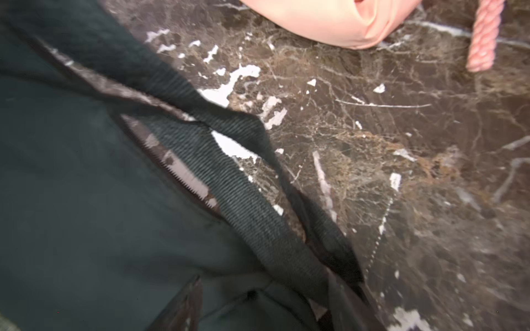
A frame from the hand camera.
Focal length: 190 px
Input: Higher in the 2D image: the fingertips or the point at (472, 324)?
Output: the fingertips
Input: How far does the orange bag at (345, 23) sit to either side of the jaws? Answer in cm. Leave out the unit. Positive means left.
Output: -5.3
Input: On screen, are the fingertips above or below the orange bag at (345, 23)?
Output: below
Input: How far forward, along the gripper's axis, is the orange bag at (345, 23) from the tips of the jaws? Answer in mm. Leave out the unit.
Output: 101
